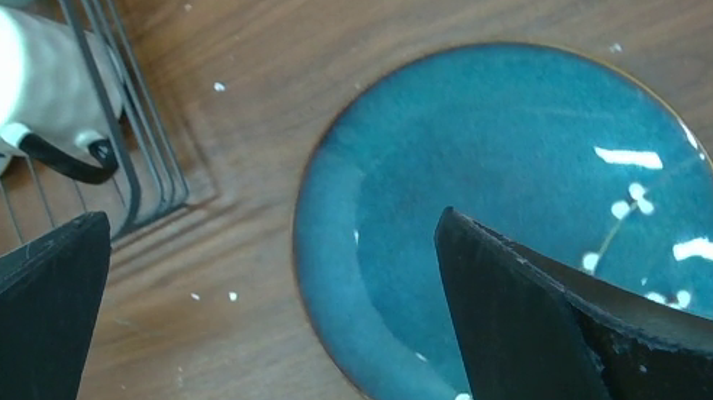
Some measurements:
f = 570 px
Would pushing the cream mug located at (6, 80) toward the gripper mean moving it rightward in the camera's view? Yes.
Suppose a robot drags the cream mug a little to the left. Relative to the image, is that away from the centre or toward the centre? Away from the centre.
